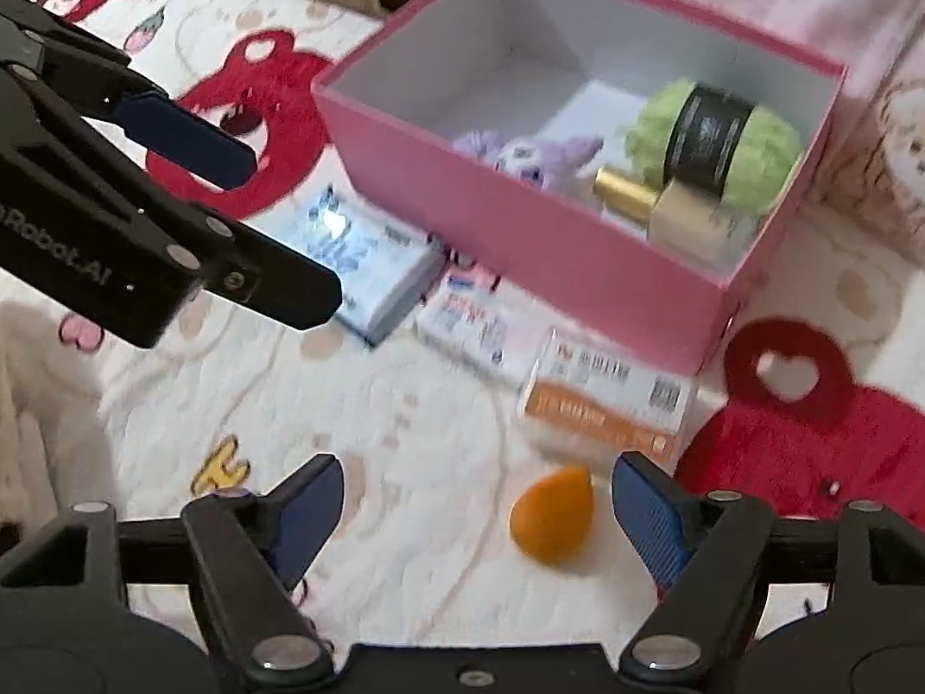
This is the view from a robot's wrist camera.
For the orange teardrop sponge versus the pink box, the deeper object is the pink box.
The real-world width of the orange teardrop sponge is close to 45 millimetres.
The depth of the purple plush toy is 419 millimetres.
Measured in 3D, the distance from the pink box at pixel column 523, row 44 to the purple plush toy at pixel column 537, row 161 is 168 millimetres.
